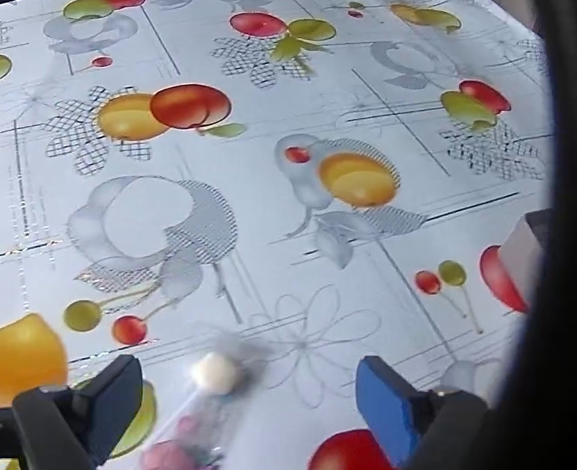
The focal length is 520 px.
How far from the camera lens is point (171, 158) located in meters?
0.336

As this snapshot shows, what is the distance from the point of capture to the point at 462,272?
31.0 centimetres

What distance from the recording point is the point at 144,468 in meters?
0.203

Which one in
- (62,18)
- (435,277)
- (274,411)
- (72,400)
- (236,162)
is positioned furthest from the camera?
(62,18)

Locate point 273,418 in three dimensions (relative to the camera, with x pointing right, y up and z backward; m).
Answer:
(-0.006, -0.086, -0.231)

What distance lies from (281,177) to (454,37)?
342mm

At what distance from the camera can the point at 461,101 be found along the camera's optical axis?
0.447m

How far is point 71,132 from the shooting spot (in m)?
0.340

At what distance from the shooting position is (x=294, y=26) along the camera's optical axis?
0.490 m

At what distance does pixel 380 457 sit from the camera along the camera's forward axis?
8.88 inches

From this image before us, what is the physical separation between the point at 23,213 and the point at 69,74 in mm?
160

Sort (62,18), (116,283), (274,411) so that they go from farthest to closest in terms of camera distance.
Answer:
1. (62,18)
2. (116,283)
3. (274,411)

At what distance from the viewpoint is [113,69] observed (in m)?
0.397

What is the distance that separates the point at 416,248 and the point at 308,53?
0.761ft

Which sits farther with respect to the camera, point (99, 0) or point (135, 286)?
point (99, 0)

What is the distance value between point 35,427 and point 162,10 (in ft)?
1.591

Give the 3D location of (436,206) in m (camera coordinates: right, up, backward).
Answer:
(0.102, 0.020, -0.346)

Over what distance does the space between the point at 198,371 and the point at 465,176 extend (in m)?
0.248

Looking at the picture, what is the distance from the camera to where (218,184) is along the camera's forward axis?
32.6cm

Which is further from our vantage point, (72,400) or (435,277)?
(435,277)

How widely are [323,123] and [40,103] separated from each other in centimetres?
22.0

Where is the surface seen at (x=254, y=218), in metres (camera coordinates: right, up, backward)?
(-0.020, 0.010, -0.312)
